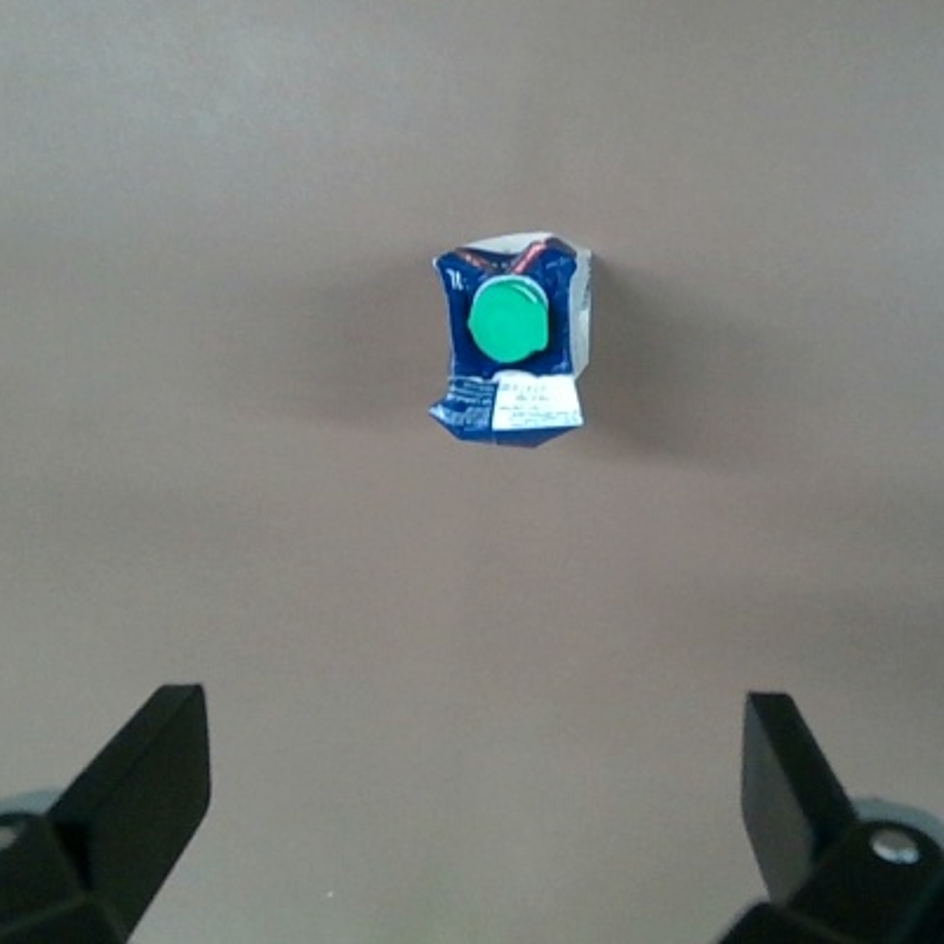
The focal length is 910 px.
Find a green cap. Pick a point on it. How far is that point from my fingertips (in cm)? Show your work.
Where the fingertips would meet: at (485, 714), depth ≈ 16.4 cm
Green cap: at (509, 307), depth ≈ 35.8 cm
Ahead = object depth - fingertip depth = 35.8 - 16.4 = 19.4 cm
Right of the fingertips ≈ -0.3 cm
Down from the fingertips ≈ -8.9 cm
Distance = √(ahead² + right² + down²) = √(19.4² + (-0.3)² + (-8.9)²) = 21.3 cm
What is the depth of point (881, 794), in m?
0.596
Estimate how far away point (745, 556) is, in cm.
57.6
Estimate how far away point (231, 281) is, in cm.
57.0
